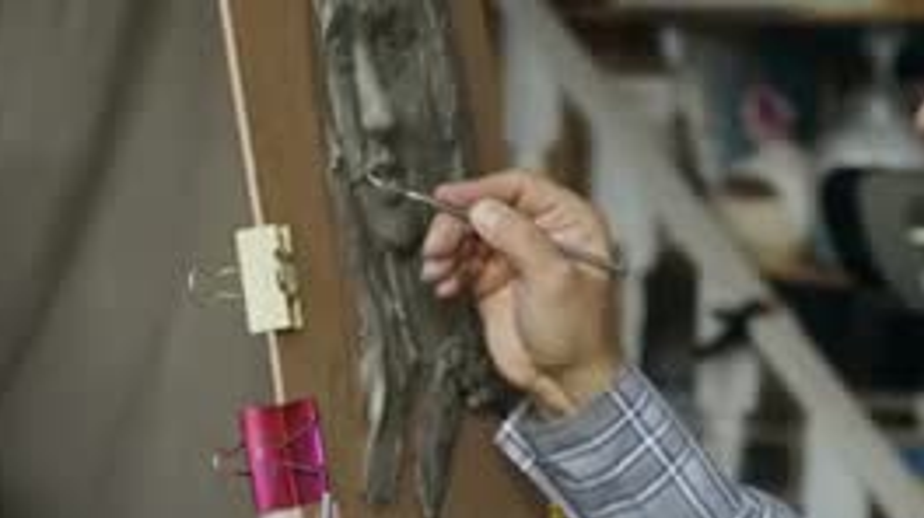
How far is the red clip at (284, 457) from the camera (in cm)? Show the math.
Edges: (276, 402), (294, 509)
True span ~ 5.2 cm
Span in pixels = sqrt((294 - 276)**2 + (509 - 402)**2) = 109 px
Focal length ~ 2500 px
Distance from the camera = focal length * true span / span in pixels = 2500 * 5.2 / 109 = 119.3 cm
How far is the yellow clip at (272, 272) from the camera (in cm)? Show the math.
Edges: (261, 224), (276, 334)
True span ~ 5.3 cm
Span in pixels = sqrt((276 - 261)**2 + (334 - 224)**2) = 111 px
Distance from the camera = focal length * true span / span in pixels = 2500 * 5.3 / 111 = 119.4 cm
